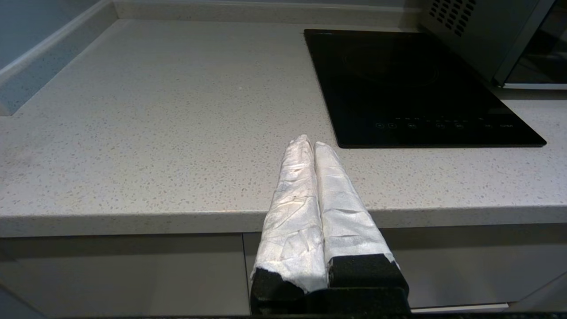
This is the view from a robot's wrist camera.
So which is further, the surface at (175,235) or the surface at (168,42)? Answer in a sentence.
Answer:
The surface at (168,42) sits farther back.
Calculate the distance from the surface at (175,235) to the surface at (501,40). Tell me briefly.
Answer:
Best guess: 59.3 cm.
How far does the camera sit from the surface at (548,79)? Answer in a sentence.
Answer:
That's 48.2 cm.
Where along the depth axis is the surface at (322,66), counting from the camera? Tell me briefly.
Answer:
56.6 cm or so.
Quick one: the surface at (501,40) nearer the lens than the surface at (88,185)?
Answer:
no
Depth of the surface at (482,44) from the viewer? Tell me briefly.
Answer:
Maybe 52.4 cm.
